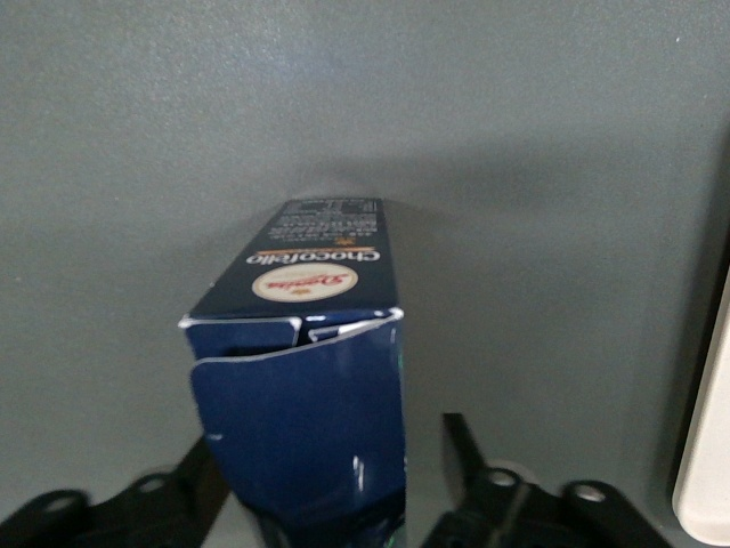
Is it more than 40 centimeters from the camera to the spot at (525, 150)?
no
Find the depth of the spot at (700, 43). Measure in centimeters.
20.3 centimeters
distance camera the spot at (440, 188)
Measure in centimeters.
21.9 centimeters
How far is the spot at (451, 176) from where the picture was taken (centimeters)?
21.7 centimeters
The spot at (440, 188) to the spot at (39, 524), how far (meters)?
0.190 meters
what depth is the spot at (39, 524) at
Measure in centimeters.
9.4 centimeters
